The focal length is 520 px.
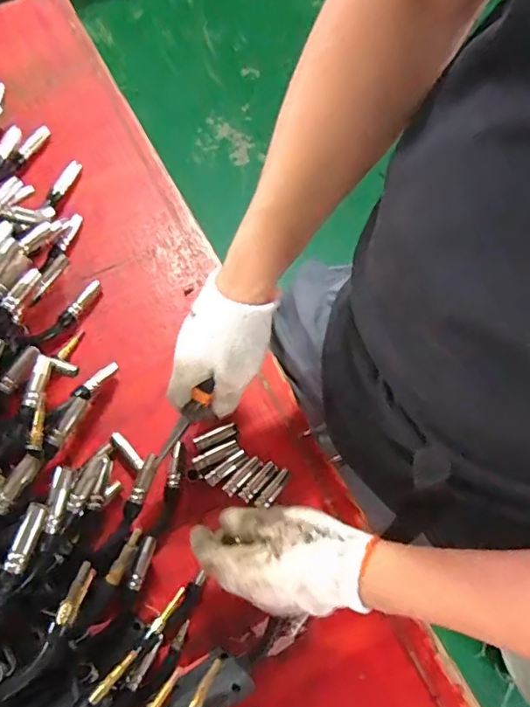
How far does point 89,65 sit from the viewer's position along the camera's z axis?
0.775 m

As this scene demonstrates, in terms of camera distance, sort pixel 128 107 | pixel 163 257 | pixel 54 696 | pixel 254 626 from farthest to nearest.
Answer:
pixel 128 107 > pixel 163 257 > pixel 254 626 > pixel 54 696

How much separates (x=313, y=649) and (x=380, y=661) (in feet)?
0.223

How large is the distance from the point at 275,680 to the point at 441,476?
282mm

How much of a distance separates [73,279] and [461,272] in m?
0.485

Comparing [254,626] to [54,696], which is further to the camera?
[254,626]

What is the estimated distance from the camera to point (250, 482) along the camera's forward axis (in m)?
0.551

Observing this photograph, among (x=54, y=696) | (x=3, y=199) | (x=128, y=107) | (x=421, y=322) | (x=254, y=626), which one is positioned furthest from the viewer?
(x=128, y=107)

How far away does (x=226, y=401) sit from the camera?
48.3 centimetres

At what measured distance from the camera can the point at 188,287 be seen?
0.657 metres

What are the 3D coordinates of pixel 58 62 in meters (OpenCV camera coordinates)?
(-0.291, -0.398, 0.773)

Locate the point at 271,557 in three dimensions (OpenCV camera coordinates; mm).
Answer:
(5, 159, 389)

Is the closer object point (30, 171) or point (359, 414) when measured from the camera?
point (359, 414)

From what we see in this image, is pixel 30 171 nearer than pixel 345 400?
No

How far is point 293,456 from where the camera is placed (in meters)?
0.583

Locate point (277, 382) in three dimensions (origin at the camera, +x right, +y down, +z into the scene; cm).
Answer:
(1.3, 3.5, 60.5)

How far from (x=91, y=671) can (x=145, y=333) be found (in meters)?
0.376

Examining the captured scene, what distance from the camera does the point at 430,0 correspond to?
387 mm

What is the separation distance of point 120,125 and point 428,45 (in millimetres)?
475

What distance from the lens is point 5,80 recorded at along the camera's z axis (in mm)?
735

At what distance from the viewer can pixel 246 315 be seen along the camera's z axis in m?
0.434

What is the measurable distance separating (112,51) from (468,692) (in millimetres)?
1975

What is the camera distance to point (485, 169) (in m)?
0.280
